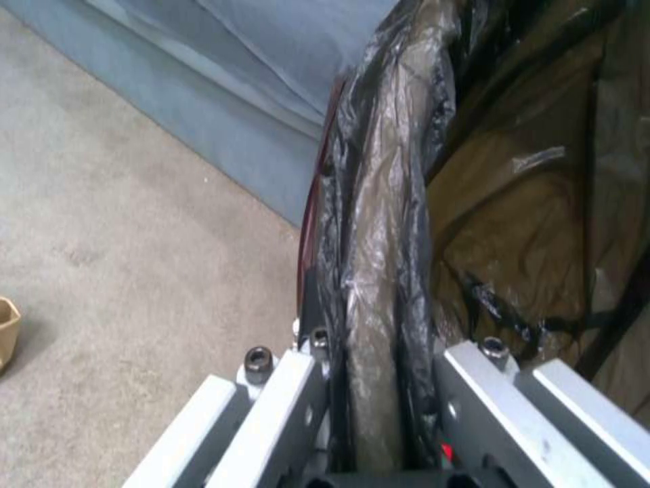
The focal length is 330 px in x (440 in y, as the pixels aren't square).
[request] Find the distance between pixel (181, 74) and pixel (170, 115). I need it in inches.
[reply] 4.6
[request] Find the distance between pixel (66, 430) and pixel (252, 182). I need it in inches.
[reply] 16.4
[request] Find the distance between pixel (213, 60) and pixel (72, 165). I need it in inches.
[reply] 14.5
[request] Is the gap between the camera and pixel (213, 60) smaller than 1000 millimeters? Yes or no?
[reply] Yes.
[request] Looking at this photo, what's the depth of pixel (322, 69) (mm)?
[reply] 445
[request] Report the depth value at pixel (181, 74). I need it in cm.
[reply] 64.9
